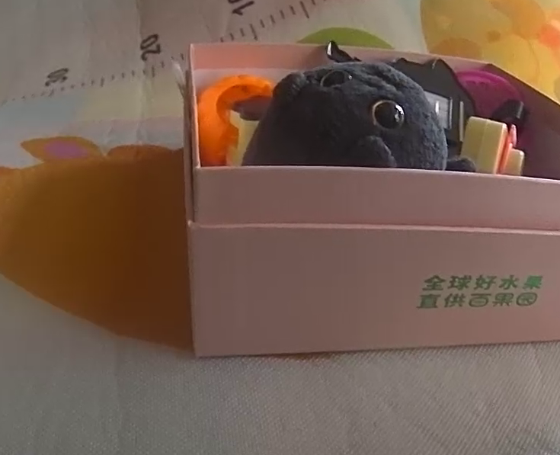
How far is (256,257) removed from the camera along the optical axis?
0.562 feet

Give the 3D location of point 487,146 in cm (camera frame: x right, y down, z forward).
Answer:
(9.6, -4.0, 25.1)

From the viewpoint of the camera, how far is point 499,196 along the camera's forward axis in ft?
0.570

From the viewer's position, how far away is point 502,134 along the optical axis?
0.828 ft

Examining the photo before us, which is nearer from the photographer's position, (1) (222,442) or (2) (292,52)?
(1) (222,442)

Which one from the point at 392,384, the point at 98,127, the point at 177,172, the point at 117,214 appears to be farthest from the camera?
the point at 98,127

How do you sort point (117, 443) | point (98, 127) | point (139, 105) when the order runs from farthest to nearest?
point (139, 105)
point (98, 127)
point (117, 443)

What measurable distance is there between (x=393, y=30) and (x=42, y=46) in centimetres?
37.1

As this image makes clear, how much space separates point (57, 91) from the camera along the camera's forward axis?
1.695ft

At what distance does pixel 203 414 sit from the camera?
0.170 m

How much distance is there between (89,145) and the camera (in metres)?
0.350

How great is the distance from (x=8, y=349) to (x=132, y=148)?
19.1 cm

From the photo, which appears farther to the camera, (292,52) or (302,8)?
(302,8)

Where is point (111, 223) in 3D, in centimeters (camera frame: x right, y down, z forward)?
(-8.1, -0.3, 26.7)

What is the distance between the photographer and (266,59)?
1.097ft

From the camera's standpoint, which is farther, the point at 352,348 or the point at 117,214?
the point at 117,214

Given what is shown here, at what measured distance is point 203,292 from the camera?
0.176 m

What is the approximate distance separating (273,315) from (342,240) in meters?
0.034

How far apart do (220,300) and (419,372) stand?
0.075 metres

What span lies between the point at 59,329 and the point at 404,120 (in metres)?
0.142

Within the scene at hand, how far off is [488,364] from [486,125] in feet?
0.375

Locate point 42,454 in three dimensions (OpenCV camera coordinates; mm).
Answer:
(-70, 65, 148)

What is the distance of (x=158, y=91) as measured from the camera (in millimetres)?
494
